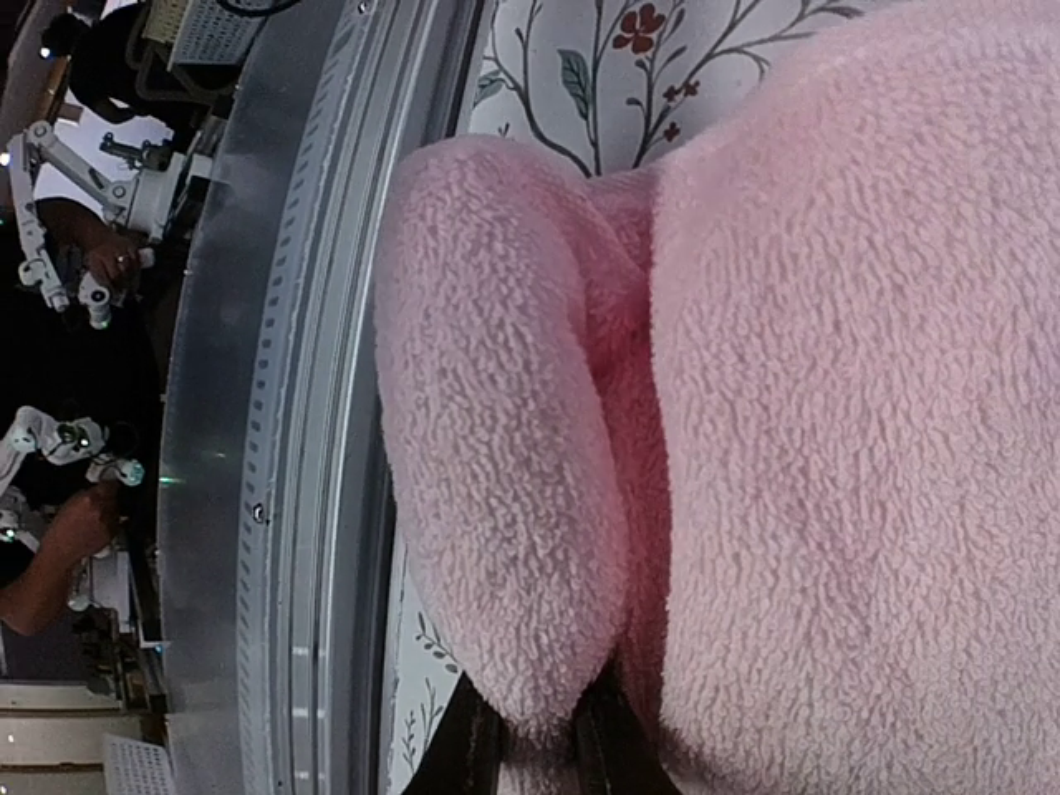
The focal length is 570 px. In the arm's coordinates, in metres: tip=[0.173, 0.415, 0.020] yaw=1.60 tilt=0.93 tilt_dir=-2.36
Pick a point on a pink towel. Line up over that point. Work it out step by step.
Pink towel: at (782, 338)
Where the gripper would land: (603, 658)
Error right in the picture ≈ 0.050 m
Error up in the picture ≈ 0.052 m
Picture right, in the arm's axes = (cos(yaw), sin(yaw)) = (cos(1.60), sin(1.60)) = (-0.029, 1.000)
Picture up, in the arm's axes = (-sin(yaw), cos(yaw)) = (-1.000, -0.029)
Move = error right × picture right + error up × picture up = 0.050 × (-0.029, 1.000) + 0.052 × (-1.000, -0.029) = (-0.053, 0.048) m
New position = tip + move = (0.173, 0.415) + (-0.053, 0.048) = (0.120, 0.463) m
Length of the move = √((-0.053)² + 0.048²) = 0.072 m
Lined up to begin with (within 0.02 m)? 0.072 ≥ 0.02, so no
